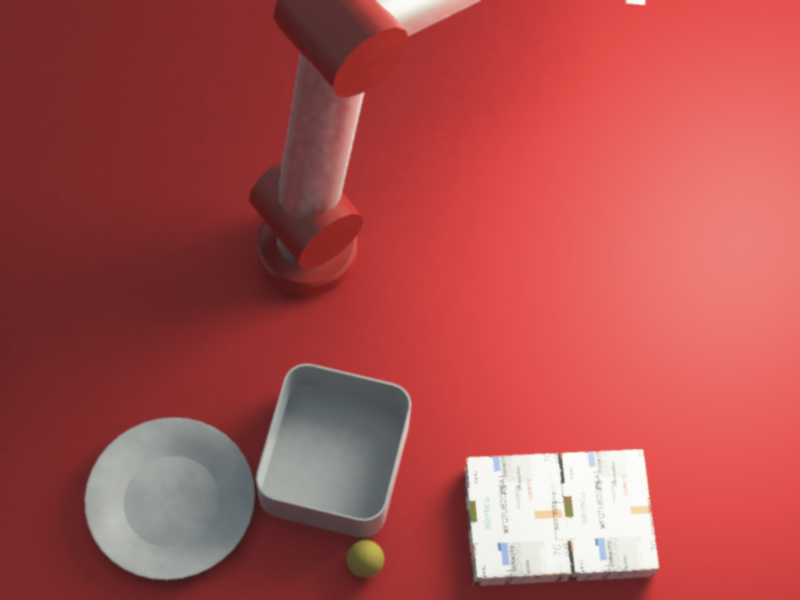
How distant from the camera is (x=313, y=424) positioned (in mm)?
1880

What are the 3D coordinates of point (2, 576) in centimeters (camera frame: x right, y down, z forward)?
(-46.1, 32.1, 178.9)

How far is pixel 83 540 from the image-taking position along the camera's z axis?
1.811 metres

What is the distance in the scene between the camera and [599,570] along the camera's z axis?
178.3cm

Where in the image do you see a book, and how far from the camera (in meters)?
(559,517), 1.808 meters

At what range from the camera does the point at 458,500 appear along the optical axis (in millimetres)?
1850

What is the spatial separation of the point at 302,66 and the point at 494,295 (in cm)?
47.7

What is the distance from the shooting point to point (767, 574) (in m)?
1.825

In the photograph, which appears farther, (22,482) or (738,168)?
(738,168)

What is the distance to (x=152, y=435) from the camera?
1.853 meters

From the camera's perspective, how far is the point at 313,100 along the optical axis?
164.2 centimetres

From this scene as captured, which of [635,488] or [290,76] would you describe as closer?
[635,488]

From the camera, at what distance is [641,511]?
181.6cm

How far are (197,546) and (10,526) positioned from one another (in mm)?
223

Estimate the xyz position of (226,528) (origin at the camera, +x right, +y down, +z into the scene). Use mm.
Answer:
(-204, 268, 1811)

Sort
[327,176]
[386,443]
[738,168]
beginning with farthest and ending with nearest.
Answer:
[738,168], [386,443], [327,176]

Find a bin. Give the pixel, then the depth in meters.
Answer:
[333, 450], 1.867 meters

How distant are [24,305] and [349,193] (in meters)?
0.440

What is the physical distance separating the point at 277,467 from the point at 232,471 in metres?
0.055
